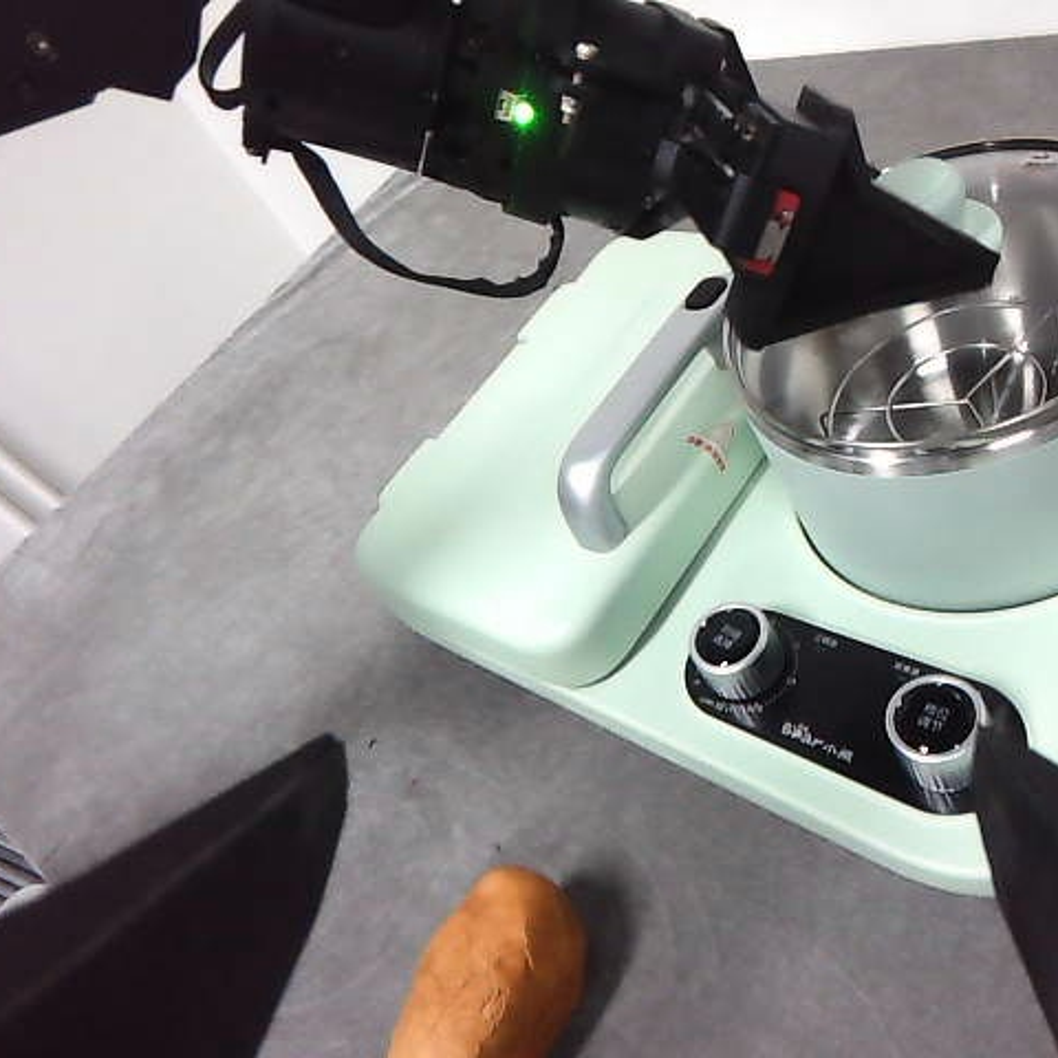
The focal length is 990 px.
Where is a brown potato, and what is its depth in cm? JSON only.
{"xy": [492, 970], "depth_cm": 36.1}
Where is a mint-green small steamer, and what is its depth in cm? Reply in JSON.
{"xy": [995, 497], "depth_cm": 31.5}
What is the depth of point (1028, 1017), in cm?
32.7
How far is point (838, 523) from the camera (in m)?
0.36
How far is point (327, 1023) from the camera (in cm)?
43.2
